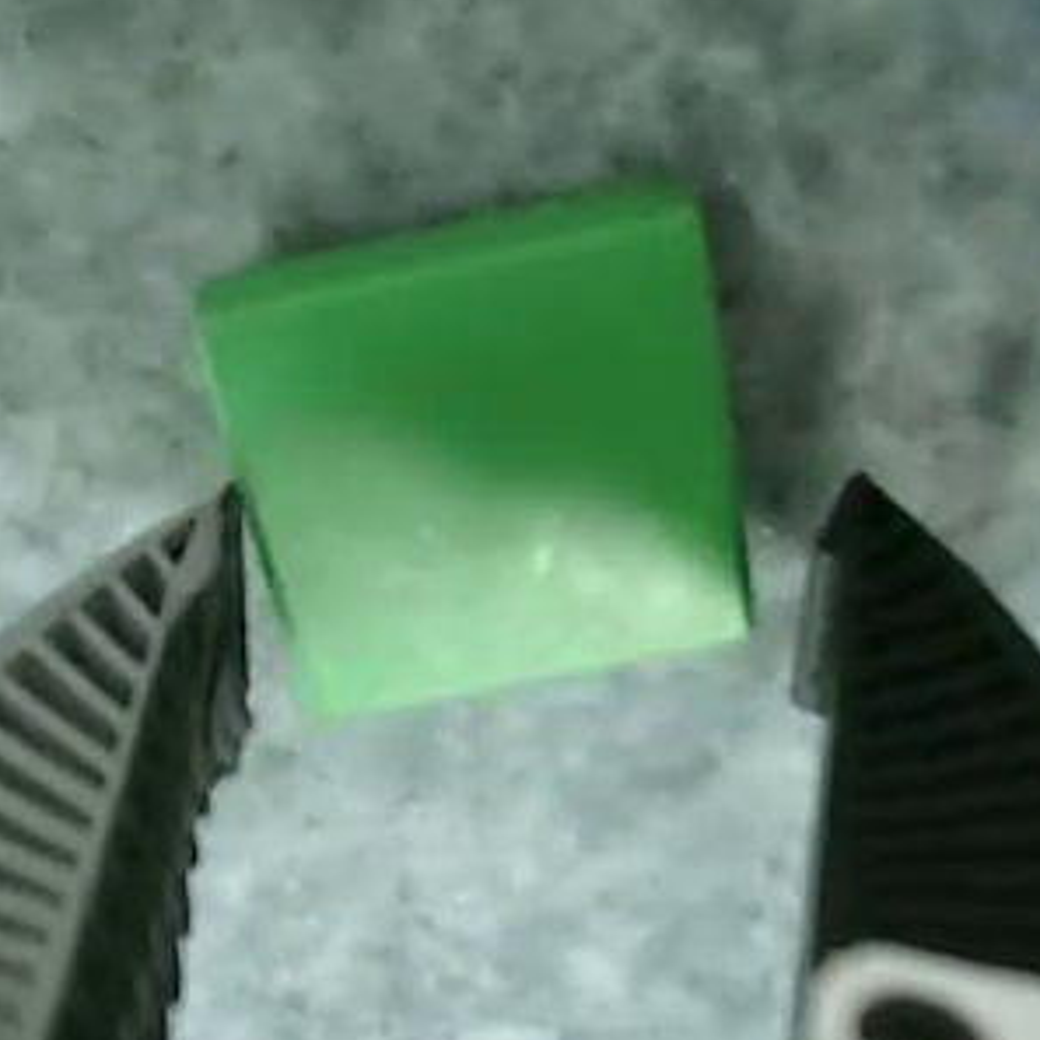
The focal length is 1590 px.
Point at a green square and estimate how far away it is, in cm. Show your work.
Pixel: (477, 421)
Edge pixels: (248, 500), (726, 404)
Size in the image = √((726 − 248)² + (500 − 404)²) = 488 px
Real size ≈ 3.6 cm
Depth = focal length × real size / size in the image = 1590 × 3.6 / 488 = 11.7 cm
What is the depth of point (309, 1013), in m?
0.154
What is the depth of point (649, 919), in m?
0.149
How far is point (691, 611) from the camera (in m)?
0.124
